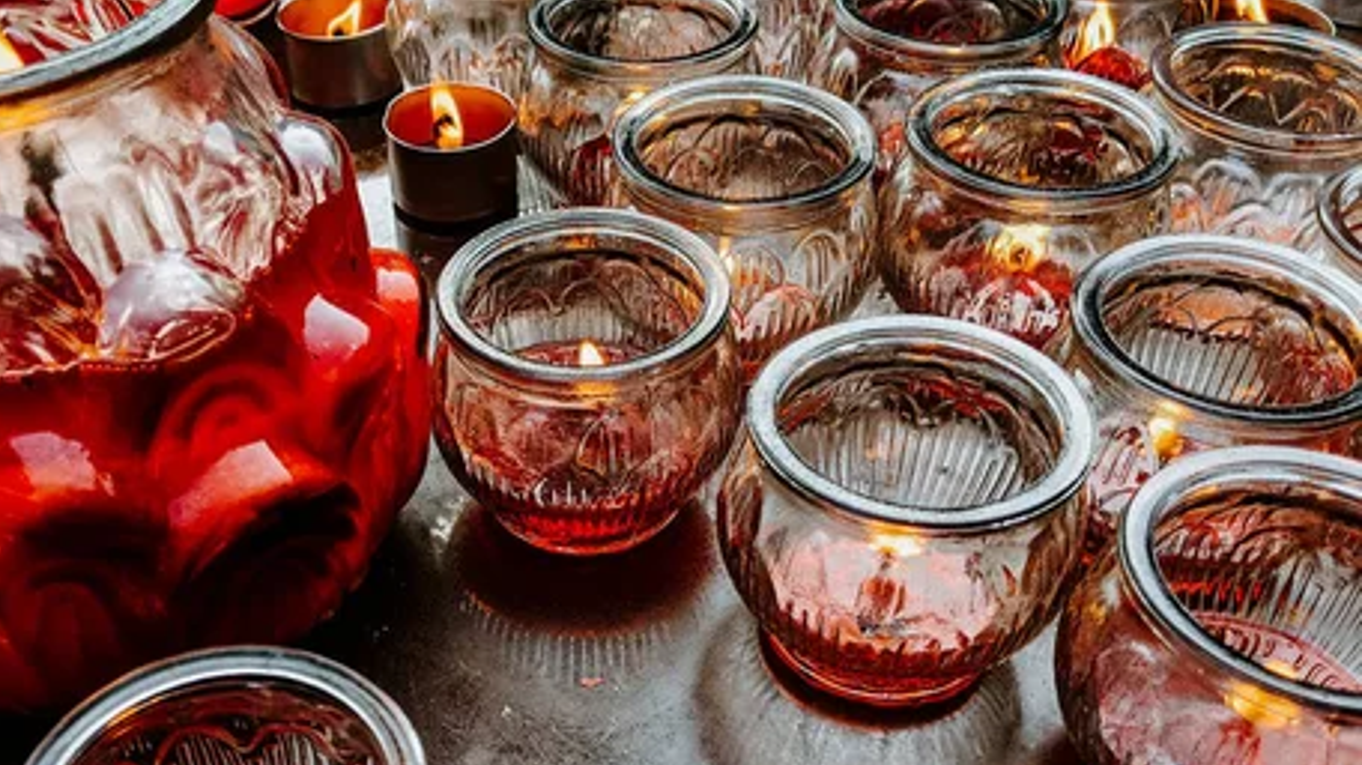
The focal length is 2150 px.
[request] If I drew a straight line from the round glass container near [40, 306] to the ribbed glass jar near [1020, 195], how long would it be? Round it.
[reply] around 8 in
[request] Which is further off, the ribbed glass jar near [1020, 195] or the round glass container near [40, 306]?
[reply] the ribbed glass jar
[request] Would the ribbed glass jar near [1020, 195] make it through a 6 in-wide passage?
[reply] yes
